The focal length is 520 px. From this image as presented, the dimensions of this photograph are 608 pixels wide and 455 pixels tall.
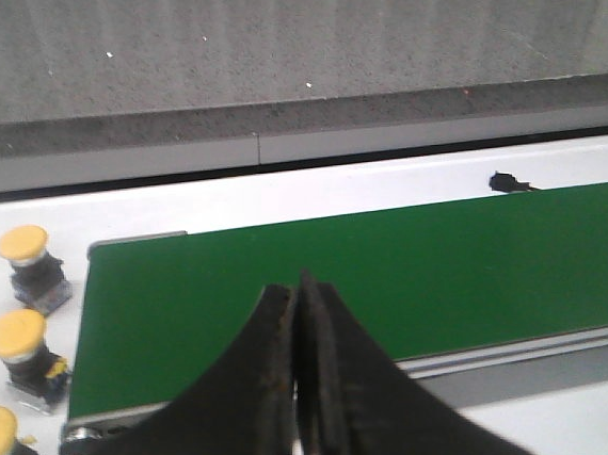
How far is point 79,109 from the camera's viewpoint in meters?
0.536

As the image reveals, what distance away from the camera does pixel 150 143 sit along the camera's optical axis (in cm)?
56.4

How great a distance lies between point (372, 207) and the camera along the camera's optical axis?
0.576 meters

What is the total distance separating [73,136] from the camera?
54.0 centimetres

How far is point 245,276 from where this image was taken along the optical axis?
403 mm

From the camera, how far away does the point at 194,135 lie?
0.569 meters

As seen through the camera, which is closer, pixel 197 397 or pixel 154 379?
pixel 197 397

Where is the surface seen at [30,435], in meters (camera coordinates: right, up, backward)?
(-0.195, -0.148, -0.382)

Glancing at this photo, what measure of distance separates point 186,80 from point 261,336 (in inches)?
20.95

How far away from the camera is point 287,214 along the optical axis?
1.855ft

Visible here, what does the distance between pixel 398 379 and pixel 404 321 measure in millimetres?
303

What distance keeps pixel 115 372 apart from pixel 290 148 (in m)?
0.345

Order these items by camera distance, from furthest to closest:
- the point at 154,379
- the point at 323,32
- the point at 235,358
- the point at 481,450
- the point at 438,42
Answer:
the point at 438,42
the point at 323,32
the point at 154,379
the point at 235,358
the point at 481,450

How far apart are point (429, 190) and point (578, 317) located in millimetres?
252

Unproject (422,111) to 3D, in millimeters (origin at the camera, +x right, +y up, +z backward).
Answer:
(138, 135, -606)

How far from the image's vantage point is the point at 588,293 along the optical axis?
392 mm

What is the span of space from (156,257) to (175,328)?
2.90 inches

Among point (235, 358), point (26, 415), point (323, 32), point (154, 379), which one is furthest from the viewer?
point (323, 32)

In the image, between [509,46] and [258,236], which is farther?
[509,46]

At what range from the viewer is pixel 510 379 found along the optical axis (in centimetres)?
38.8

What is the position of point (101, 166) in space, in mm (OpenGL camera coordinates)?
(-223, 67, -575)

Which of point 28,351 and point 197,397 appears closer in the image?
point 197,397

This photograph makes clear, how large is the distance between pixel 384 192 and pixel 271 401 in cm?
53.6
